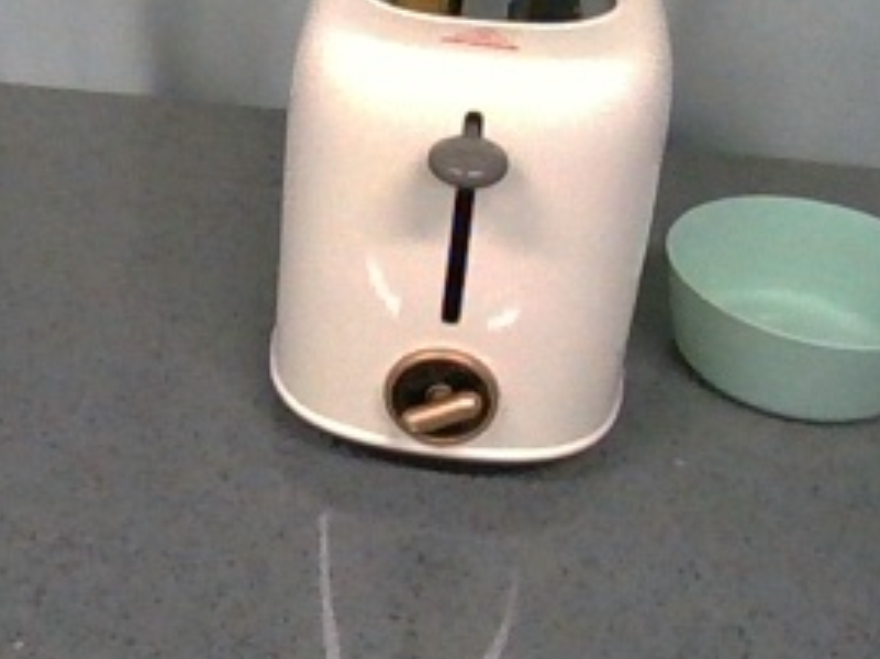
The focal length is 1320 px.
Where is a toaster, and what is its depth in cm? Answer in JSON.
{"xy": [472, 146], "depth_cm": 38.9}
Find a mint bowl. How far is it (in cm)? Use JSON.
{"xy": [819, 311], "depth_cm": 59.0}
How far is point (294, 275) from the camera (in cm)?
46.4
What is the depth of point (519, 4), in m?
0.47
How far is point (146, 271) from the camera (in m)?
0.61
